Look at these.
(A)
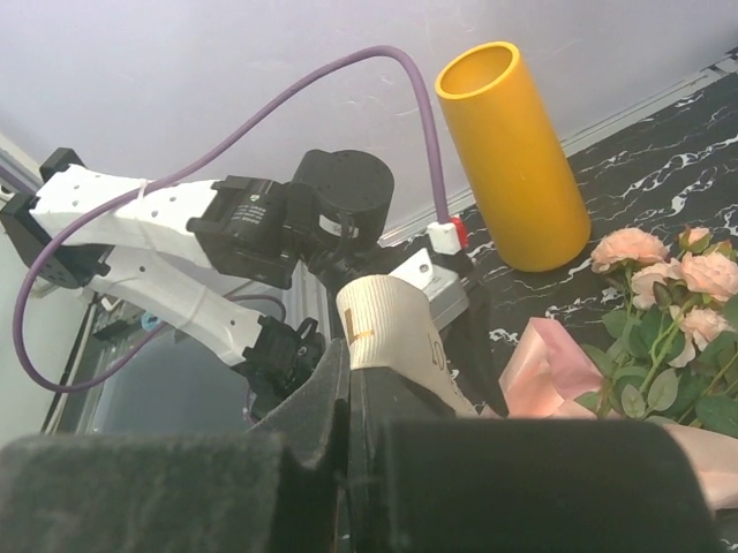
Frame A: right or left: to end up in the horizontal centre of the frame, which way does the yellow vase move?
left

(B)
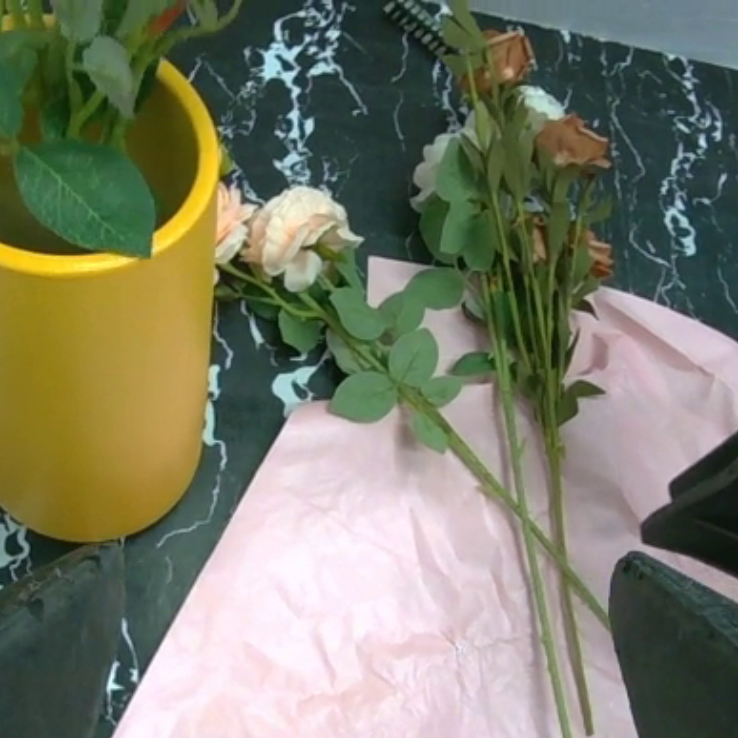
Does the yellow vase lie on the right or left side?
left

